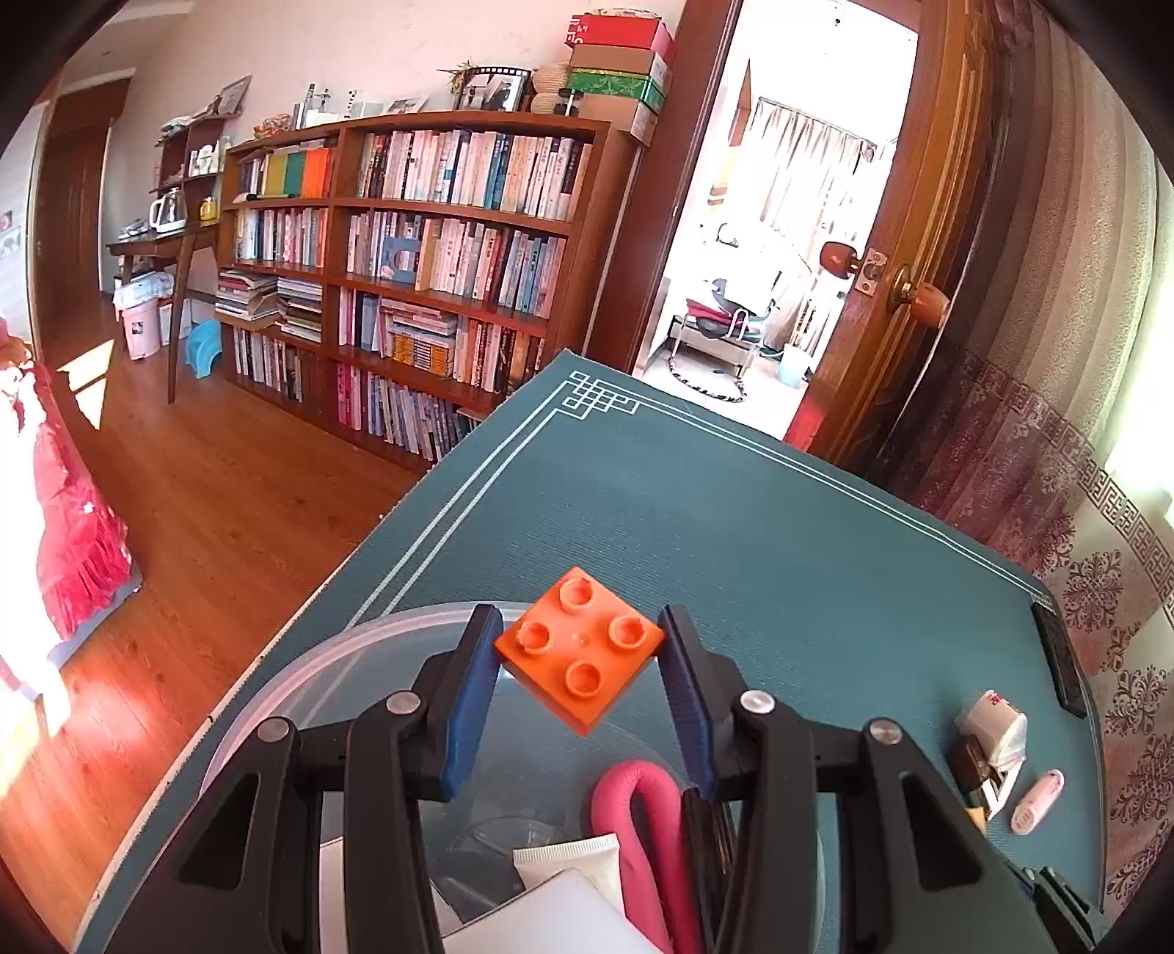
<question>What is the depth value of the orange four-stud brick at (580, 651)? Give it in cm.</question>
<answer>10.1 centimetres</answer>
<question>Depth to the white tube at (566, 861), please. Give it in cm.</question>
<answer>11.6 centimetres</answer>
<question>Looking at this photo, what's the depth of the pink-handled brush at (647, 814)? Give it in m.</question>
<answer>0.140 metres</answer>
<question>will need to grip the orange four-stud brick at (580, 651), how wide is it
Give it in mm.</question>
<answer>30 millimetres</answer>
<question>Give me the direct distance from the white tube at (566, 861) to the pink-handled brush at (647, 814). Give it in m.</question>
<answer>0.039 metres</answer>
